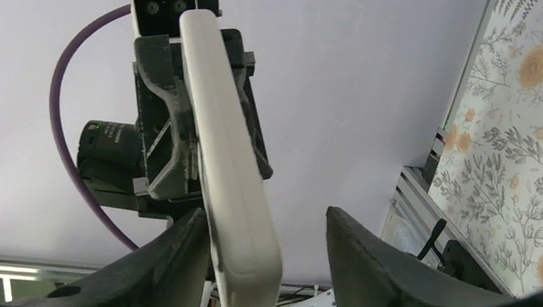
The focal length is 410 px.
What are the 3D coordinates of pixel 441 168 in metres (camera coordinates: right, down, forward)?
(0.258, 0.022, 0.614)

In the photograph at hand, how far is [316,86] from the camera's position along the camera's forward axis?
26.50 inches

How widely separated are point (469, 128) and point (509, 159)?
99mm

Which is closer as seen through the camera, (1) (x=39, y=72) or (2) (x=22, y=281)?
(1) (x=39, y=72)

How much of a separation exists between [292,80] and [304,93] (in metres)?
0.030

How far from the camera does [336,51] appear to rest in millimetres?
652

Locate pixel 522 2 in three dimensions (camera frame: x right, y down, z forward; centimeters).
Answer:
(29.9, -18.0, 48.4)

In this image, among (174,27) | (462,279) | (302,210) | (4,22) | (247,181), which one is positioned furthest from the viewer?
(302,210)

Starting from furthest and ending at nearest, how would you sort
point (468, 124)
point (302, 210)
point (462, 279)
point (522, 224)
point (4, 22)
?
point (302, 210) > point (4, 22) > point (468, 124) > point (462, 279) > point (522, 224)

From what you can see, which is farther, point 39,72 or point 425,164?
point 425,164

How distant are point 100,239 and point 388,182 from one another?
0.555 metres

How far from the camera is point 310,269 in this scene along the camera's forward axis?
2.709 ft

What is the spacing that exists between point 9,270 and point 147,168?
71.3 centimetres

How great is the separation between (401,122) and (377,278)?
664 millimetres

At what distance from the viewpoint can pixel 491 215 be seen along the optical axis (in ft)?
1.601

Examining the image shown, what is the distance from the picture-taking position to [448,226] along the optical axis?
572 millimetres

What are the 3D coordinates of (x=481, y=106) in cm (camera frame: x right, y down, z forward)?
(27.9, -6.2, 53.8)

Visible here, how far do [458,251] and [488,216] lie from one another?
67 mm

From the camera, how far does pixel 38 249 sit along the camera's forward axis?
30.09 inches

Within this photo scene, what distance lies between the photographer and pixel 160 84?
0.685 ft

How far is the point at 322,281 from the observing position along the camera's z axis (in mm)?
841

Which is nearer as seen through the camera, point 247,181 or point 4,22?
point 247,181

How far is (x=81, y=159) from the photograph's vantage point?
11.96 inches
